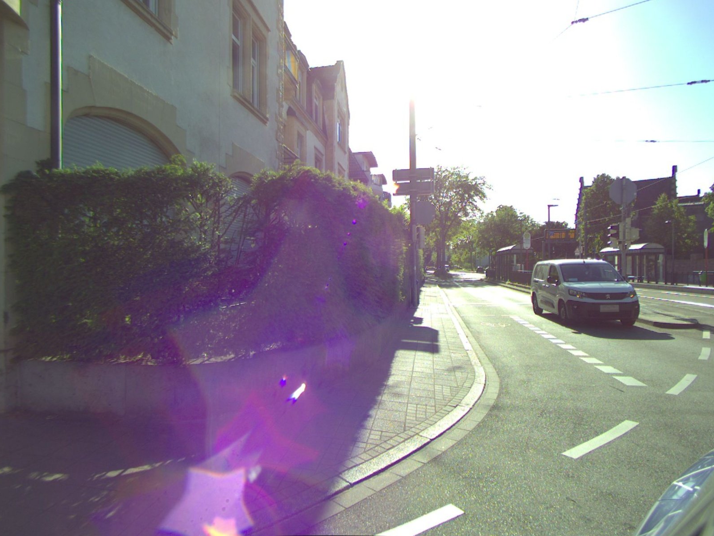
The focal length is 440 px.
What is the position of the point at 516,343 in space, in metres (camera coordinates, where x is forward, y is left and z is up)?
(9.25, -3.25, -1.48)

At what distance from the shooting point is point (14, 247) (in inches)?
168

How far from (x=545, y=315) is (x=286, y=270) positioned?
12.1m

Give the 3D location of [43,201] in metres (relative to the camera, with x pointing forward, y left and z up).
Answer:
(4.41, 3.25, 0.66)

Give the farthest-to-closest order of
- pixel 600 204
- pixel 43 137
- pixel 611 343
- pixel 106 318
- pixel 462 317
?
pixel 600 204 > pixel 462 317 > pixel 611 343 > pixel 43 137 > pixel 106 318

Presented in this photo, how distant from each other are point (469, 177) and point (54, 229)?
68.4 meters

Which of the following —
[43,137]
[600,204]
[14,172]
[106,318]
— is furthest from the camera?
[600,204]

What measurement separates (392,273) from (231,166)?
414 cm

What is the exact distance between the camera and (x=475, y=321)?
43.1 feet

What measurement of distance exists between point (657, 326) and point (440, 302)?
8521 mm

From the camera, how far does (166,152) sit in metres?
7.18

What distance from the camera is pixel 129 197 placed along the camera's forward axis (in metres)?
4.06

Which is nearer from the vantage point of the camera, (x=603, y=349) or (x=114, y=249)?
(x=114, y=249)

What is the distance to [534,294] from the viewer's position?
16038mm

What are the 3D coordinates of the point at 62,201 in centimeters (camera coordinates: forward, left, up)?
(423, 293, 64)

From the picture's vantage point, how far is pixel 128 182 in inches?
162

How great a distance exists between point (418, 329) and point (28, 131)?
830cm

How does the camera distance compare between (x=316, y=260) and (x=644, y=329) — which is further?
(x=644, y=329)

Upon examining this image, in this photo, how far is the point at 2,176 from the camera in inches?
164

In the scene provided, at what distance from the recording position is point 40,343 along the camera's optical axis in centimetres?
420

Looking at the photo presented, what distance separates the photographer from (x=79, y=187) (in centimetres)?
427

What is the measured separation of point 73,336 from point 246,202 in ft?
6.85
